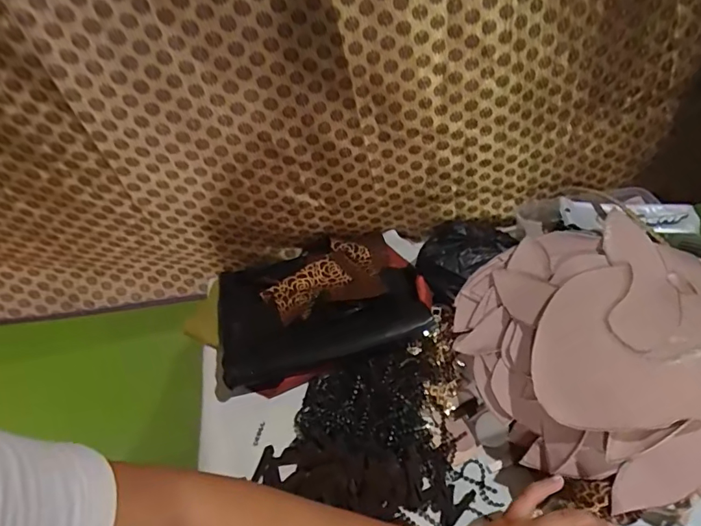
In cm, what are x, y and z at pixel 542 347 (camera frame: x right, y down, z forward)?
(18.2, 8.0, 45.0)

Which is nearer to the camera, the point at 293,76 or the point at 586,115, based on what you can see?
the point at 293,76

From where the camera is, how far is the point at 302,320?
590 mm

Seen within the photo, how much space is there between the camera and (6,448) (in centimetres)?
22.4

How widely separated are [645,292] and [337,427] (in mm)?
330

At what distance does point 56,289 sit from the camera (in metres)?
0.744

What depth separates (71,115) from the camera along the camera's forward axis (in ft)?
1.700

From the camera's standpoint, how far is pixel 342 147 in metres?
0.591

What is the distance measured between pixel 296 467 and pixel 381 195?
364 millimetres

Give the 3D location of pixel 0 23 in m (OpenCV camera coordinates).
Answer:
(-0.330, -0.226, 0.448)

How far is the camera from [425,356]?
0.553 metres

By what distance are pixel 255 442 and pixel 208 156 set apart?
336 mm

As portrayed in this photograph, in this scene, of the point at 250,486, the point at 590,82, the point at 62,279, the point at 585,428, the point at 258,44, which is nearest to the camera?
the point at 250,486

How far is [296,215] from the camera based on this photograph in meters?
0.673

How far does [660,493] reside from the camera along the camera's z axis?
15.68 inches

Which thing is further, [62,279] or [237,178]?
[62,279]

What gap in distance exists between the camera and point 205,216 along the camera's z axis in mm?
651

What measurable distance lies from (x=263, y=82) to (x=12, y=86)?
0.257 m

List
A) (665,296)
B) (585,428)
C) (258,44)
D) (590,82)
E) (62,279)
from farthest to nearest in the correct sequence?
(62,279), (590,82), (258,44), (665,296), (585,428)

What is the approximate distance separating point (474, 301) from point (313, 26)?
346 mm

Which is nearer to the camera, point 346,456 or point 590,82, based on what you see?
point 346,456

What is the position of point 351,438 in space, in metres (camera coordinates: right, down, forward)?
(0.001, 0.180, 0.488)

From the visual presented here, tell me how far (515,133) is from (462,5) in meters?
0.183
